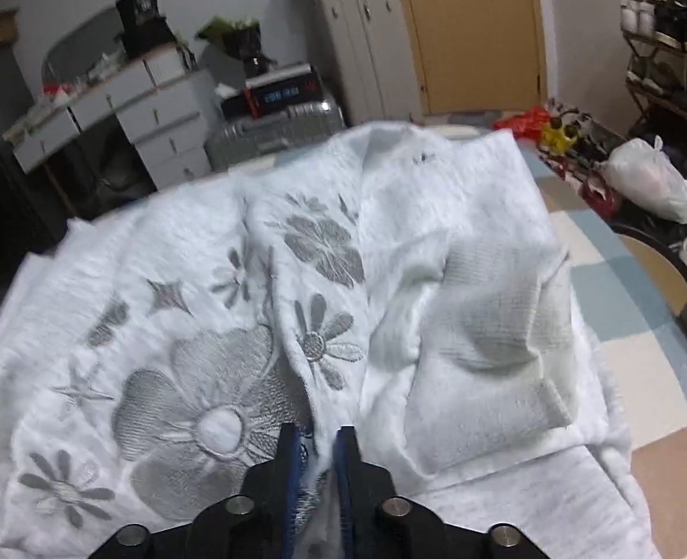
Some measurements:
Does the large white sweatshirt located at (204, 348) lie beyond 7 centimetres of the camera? yes
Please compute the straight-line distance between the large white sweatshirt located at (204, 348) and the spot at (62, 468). 10.0 centimetres
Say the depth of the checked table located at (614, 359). 14.8 centimetres
